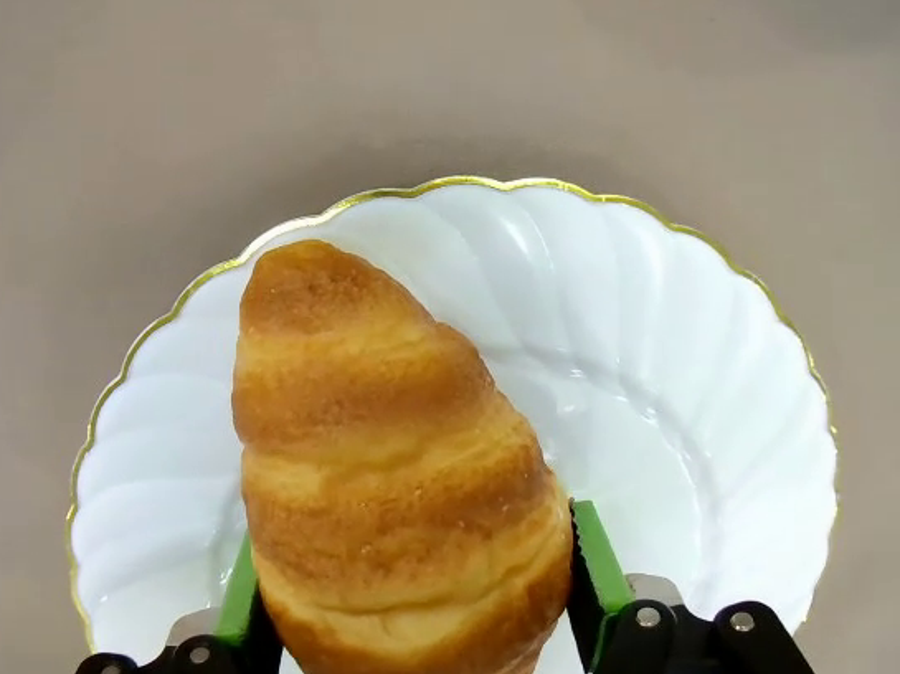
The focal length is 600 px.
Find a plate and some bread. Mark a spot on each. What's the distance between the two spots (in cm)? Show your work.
Plate: pixel (704, 400), depth ≈ 13.7 cm
Bread: pixel (397, 501), depth ≈ 10.4 cm
Difference across the image ≈ 8.2 cm
Depth difference = 13.7 − 10.4 = 3.3 cm
Straight-line distance = √(difference across the image² + depth difference²) = √(8.2² + 3.3²) = 8.8 cm
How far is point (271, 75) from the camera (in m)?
0.13
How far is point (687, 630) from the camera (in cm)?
9.2
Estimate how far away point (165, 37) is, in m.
0.12
